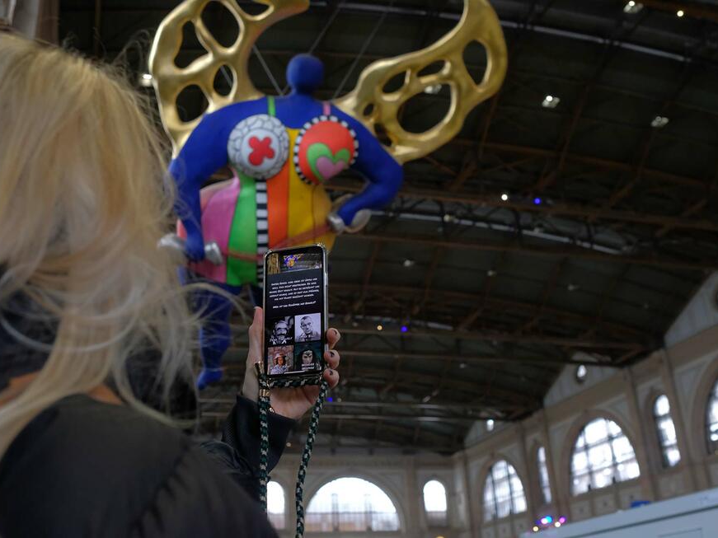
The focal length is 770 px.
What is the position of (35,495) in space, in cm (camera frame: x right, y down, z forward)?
(-25, 18, 59)

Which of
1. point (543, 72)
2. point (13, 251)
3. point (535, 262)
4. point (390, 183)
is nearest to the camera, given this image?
point (13, 251)

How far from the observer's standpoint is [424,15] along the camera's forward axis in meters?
13.6

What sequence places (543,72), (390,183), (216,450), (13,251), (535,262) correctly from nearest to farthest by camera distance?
(13,251), (216,450), (390,183), (543,72), (535,262)

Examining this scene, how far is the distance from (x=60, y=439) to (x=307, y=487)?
1434 inches

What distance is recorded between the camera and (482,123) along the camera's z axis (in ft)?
53.9

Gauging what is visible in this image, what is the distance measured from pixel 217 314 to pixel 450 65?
86.1 inches

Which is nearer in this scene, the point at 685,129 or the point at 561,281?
the point at 685,129

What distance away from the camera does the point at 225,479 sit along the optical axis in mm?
654

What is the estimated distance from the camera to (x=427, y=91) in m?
15.4

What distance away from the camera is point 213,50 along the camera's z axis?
15.7 feet

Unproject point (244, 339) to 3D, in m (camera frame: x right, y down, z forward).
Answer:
(-3.70, 2.26, 24.82)

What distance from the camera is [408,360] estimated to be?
98.1 ft

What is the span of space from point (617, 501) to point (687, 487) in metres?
3.55

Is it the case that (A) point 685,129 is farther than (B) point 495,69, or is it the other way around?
(A) point 685,129

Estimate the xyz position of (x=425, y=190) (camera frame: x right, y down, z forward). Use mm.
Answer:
(1471, -1726, 16964)

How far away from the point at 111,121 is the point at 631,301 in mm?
24724

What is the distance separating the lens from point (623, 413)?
85.0 feet

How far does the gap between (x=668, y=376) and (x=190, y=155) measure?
73.4ft

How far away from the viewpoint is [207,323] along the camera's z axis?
15.0 ft

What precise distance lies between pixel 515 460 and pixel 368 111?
97.6 feet

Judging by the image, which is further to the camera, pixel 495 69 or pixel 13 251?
pixel 495 69

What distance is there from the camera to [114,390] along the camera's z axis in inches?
29.2
